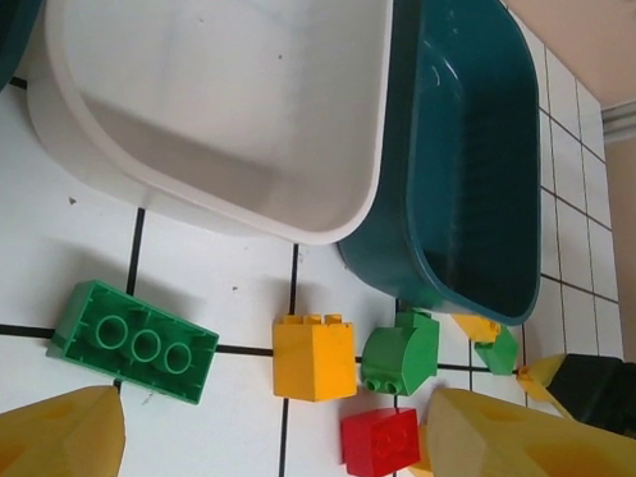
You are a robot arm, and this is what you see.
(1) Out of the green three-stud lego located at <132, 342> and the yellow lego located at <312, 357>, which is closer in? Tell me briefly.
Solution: I'd say the green three-stud lego.
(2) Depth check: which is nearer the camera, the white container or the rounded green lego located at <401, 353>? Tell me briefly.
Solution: The closer one is the white container.
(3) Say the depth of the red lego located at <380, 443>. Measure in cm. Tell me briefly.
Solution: Roughly 28.9 centimetres from the viewpoint.
